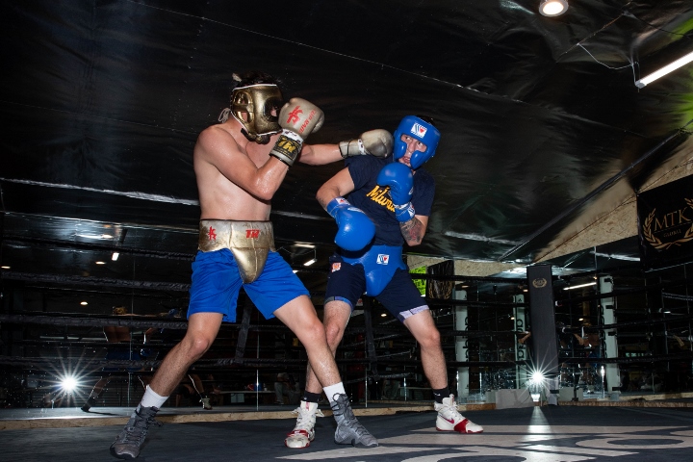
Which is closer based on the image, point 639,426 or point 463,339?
point 639,426

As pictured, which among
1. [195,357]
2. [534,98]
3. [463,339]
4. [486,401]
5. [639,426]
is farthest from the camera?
[463,339]

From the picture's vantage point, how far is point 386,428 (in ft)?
9.81

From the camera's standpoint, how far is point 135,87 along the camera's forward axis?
3873mm

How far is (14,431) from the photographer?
3.39m

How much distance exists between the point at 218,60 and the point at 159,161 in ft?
3.99

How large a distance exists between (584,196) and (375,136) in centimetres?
393

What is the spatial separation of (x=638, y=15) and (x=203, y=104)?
276cm

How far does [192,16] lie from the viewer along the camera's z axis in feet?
11.2

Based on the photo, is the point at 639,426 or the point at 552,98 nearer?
the point at 639,426

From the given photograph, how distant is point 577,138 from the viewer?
16.5 ft

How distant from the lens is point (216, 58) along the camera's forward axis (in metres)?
3.70

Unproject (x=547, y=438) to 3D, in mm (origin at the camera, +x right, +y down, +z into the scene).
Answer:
(706, 730, 2201)

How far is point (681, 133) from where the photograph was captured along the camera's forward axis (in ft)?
17.5

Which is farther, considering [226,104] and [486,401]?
[486,401]

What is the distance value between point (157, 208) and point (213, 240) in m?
3.19

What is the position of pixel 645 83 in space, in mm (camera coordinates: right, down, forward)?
(2106, -1041, 4406)

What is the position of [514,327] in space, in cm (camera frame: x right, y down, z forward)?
(189, 109, 705)

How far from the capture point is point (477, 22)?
12.2 ft

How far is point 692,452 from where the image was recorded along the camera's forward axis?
167 cm

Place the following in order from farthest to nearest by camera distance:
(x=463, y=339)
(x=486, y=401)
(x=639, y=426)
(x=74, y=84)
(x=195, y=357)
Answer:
(x=463, y=339) > (x=486, y=401) > (x=74, y=84) > (x=639, y=426) > (x=195, y=357)

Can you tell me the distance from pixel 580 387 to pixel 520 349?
88 cm

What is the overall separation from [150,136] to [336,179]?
204cm
